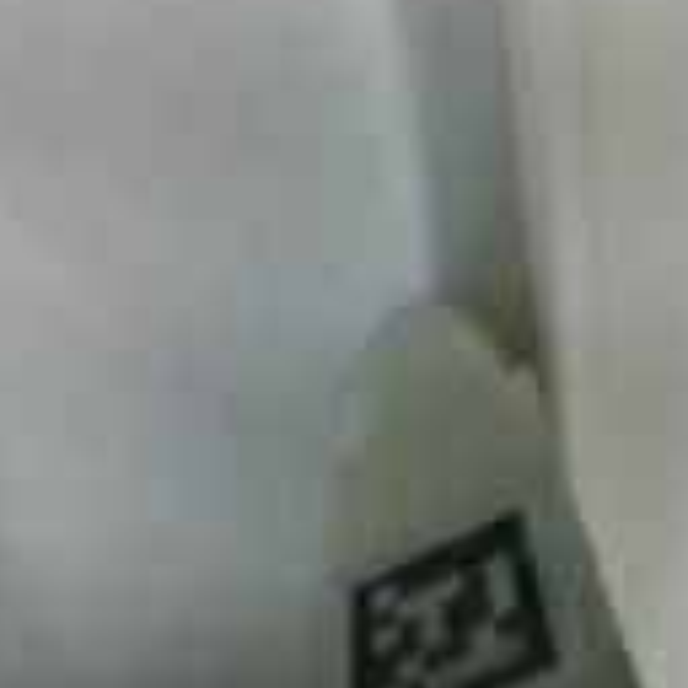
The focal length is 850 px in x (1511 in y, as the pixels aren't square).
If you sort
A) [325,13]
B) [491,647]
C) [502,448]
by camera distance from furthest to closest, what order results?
[325,13], [502,448], [491,647]

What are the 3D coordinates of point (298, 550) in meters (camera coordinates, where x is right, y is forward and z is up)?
(-0.008, 0.146, -0.020)

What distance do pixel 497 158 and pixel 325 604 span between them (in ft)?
0.190

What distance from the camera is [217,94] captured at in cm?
13.5

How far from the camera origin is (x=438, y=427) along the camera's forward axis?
11.3 cm

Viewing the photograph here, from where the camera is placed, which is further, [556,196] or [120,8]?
[120,8]

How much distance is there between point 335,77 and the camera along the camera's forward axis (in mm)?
134

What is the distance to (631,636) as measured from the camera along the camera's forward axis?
0.400 ft

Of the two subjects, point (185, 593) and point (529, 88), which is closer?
point (529, 88)

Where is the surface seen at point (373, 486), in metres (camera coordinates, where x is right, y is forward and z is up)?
(0.004, 0.109, -0.010)

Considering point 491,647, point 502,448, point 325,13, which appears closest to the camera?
point 491,647

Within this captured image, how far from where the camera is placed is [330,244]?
0.138 meters

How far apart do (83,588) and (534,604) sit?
9.2 centimetres

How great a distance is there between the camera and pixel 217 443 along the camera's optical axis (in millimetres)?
143

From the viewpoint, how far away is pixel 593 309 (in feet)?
0.372

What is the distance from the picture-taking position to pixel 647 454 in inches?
4.60

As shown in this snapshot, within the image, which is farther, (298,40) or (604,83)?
(298,40)

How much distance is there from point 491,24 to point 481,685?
7.2 centimetres

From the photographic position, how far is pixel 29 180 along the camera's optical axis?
137 mm

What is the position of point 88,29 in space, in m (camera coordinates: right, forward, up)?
(-0.038, 0.133, 0.026)

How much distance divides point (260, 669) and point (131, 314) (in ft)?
0.134

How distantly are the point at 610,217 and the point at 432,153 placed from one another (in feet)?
0.108

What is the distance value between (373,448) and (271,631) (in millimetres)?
41
